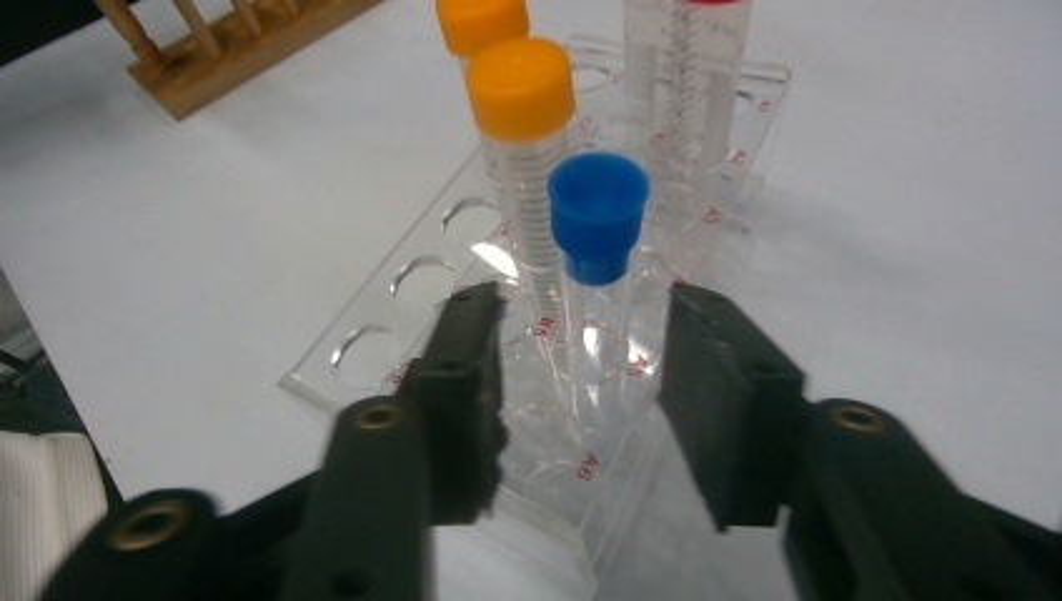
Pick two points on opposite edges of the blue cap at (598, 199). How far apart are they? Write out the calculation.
Real span ≈ 1.9 cm
Opposite edges: (598, 154), (598, 284)
Apparent span = 284 - 154 = 130 px
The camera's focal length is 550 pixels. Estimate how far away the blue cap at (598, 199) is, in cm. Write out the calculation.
Distance = focal length × real span / apparent span = 550 × 1.9 / 130 = 8.0 cm
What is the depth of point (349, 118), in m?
0.315
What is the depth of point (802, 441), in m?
0.069
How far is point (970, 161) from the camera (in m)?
0.227
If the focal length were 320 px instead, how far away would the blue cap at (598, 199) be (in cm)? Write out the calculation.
Distance = focal length × real span / apparent span = 320 × 1.9 / 130 = 4.7 cm
